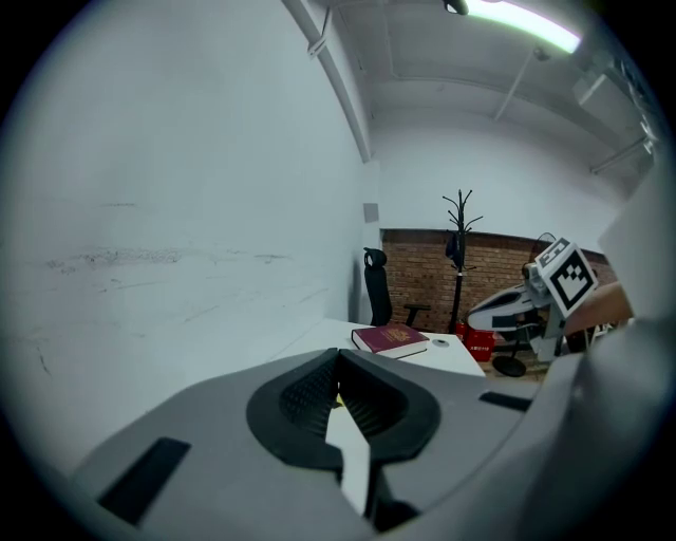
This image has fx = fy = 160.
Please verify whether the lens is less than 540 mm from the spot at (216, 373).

yes

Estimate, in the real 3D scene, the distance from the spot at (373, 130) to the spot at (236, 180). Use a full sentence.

The actual distance between the spot at (373, 130) and the spot at (236, 180) is close to 2307 mm.

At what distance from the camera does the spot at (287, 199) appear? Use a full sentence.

The spot at (287, 199) appears at a camera distance of 456 mm.

